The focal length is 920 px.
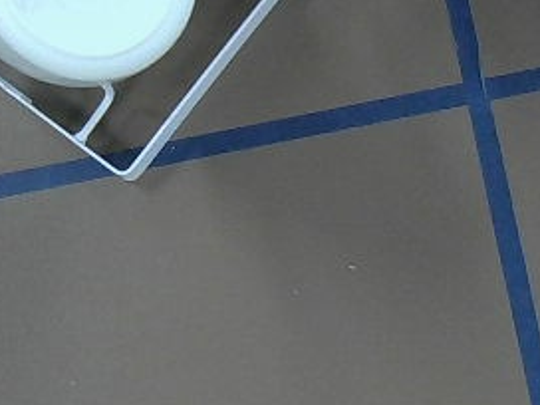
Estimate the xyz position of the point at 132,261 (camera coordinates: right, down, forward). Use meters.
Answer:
(-0.059, 0.025, 0.398)

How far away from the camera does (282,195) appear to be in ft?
1.304

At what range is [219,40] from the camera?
408mm

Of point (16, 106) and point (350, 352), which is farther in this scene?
point (16, 106)

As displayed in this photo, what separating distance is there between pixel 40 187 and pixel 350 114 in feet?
0.447

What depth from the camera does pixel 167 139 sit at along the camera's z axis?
0.403 metres

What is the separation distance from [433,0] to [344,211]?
0.325 feet

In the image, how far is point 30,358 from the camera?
0.395 metres

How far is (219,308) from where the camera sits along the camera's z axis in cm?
39.2

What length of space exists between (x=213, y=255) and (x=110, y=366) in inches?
2.53

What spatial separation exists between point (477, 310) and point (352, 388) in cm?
6.2

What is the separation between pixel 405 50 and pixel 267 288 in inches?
4.67

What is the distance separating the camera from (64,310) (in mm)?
397

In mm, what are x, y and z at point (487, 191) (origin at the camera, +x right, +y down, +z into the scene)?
(93, -5, 391)

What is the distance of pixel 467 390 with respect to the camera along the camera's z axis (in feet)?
1.244

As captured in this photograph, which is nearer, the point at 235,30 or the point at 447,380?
the point at 447,380

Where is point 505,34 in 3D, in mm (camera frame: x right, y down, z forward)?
(101, -72, 400)

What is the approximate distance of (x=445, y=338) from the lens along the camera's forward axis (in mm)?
383

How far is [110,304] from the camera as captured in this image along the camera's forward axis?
15.60 inches

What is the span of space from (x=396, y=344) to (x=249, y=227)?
80 millimetres
